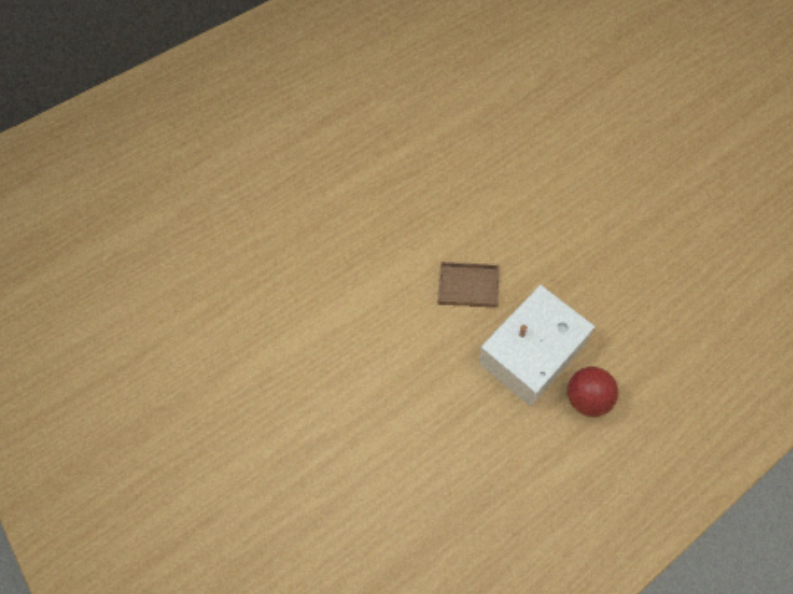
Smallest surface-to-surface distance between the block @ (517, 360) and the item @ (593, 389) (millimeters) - 15 mm
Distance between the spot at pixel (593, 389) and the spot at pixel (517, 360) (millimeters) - 88 mm
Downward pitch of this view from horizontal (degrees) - 63°
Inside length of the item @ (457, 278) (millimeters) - 72 mm
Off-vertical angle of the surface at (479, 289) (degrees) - 90°
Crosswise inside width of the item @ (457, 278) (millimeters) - 52 mm
